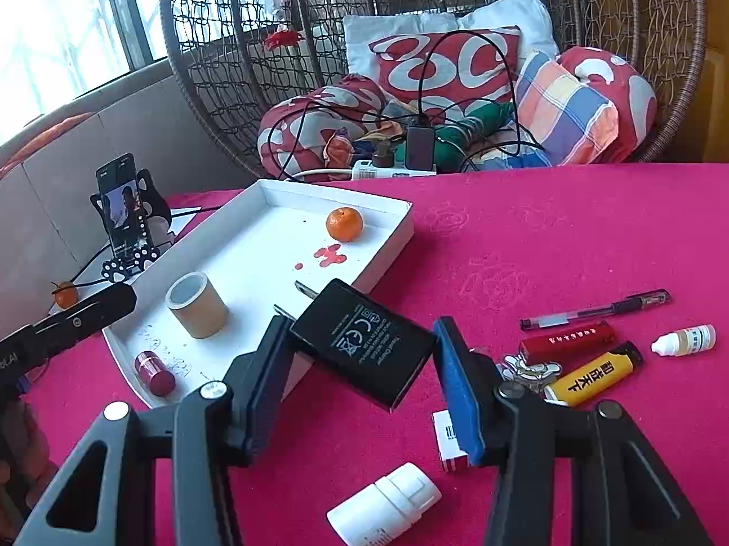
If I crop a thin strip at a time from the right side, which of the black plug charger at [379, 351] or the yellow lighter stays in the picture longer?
The black plug charger
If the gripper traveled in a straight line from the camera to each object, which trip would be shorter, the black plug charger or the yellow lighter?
The black plug charger
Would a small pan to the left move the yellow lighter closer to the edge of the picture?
Yes
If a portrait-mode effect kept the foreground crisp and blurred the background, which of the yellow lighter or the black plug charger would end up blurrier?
The yellow lighter
